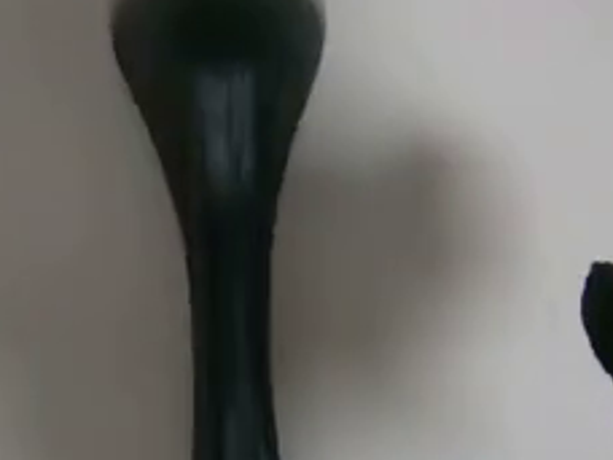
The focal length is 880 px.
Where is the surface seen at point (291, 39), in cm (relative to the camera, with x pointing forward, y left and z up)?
(19.4, 0.4, 4.1)

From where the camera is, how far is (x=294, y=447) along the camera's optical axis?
0.197 metres

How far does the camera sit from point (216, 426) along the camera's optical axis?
0.188 m

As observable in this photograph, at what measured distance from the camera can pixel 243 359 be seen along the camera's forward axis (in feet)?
0.619

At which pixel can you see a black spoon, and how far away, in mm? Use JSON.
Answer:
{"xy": [229, 447], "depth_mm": 187}

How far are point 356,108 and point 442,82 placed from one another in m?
0.021

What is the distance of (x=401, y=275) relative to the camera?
8.12 inches

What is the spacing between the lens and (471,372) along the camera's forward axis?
204mm

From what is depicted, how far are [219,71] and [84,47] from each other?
4.1cm

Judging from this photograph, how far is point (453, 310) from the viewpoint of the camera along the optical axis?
20.6cm

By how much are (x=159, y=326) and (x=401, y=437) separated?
0.197 ft

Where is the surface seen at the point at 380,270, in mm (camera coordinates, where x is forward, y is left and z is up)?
(206, -16, -9)

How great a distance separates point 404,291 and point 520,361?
0.099 feet

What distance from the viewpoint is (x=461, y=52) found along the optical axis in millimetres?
215

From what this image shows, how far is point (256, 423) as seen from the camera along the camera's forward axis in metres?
0.189
